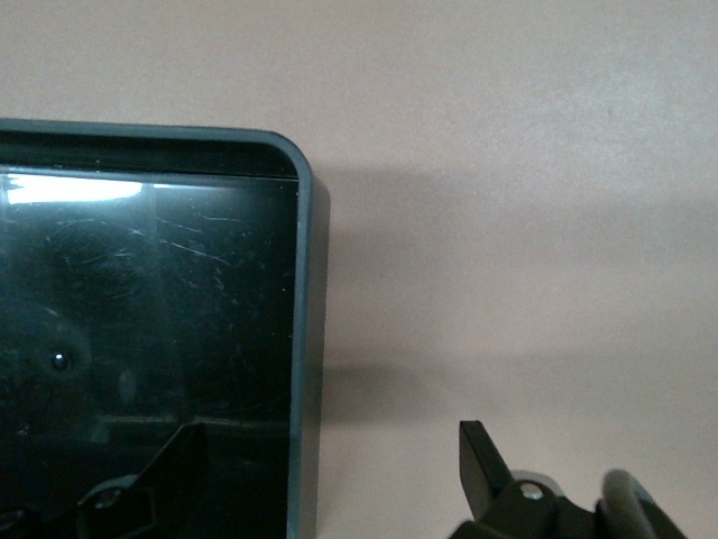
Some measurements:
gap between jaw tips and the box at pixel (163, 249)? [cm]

13.5cm

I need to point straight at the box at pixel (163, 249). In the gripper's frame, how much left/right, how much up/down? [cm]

left 9.4cm; up 6.3cm

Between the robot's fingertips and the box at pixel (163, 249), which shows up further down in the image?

the robot's fingertips

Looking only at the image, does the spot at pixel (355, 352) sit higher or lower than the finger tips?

higher

